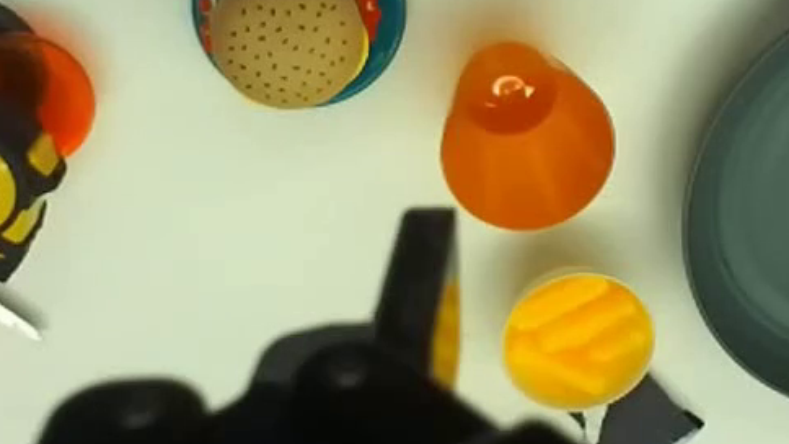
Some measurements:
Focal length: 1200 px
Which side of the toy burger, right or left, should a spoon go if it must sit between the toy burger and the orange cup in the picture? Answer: right
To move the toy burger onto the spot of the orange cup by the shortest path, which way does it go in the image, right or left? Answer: right
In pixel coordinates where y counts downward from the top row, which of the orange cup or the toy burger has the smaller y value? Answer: the toy burger
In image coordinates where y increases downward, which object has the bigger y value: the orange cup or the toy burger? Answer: the orange cup
